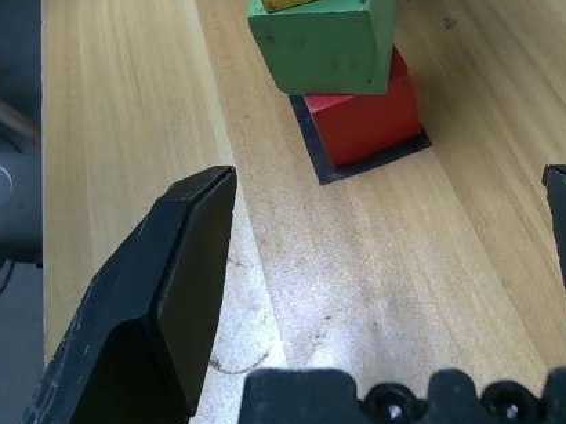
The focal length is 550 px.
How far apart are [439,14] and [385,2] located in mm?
86

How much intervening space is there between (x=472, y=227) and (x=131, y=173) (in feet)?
0.489

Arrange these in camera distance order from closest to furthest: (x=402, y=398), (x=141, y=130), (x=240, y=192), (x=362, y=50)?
(x=402, y=398) < (x=362, y=50) < (x=240, y=192) < (x=141, y=130)

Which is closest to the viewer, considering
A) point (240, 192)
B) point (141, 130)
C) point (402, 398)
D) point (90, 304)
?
point (402, 398)

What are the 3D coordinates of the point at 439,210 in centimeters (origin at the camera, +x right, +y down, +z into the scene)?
(5.9, 0.0, 20.2)

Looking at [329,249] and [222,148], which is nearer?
[329,249]

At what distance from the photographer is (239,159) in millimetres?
237

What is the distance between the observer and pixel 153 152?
0.824 ft

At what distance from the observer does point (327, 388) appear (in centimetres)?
6.4

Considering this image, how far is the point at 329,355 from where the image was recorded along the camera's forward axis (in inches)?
7.45

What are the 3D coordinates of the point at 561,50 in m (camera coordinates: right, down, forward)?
(0.121, -0.070, 0.220)

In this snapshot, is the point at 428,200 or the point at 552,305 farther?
the point at 428,200

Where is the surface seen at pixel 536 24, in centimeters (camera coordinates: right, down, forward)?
(11.5, -8.5, 23.0)

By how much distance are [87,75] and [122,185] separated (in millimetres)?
78

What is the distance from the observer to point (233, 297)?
20.9 centimetres

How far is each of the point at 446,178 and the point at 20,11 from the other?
1.904 metres

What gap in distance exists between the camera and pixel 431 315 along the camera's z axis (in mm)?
185

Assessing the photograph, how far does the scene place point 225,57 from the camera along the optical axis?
0.881 ft

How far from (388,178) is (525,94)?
69 millimetres

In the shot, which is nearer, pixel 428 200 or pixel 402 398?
pixel 402 398

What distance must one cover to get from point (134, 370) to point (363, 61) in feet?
0.427

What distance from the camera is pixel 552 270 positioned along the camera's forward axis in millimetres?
180

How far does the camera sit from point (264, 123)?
0.798 feet
